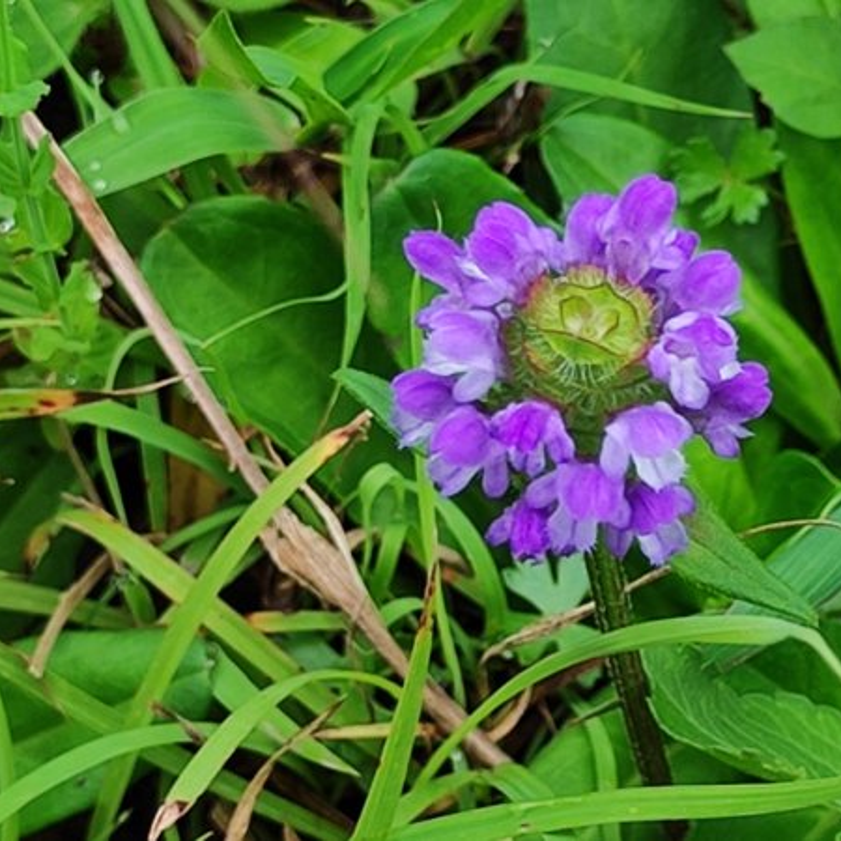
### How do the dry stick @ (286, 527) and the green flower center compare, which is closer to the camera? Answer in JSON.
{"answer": "green flower center"}

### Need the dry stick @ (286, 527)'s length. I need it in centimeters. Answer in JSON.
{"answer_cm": 8.5}

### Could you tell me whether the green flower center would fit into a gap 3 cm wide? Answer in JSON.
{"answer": true}

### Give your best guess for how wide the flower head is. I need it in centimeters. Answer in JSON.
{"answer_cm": 3.2}

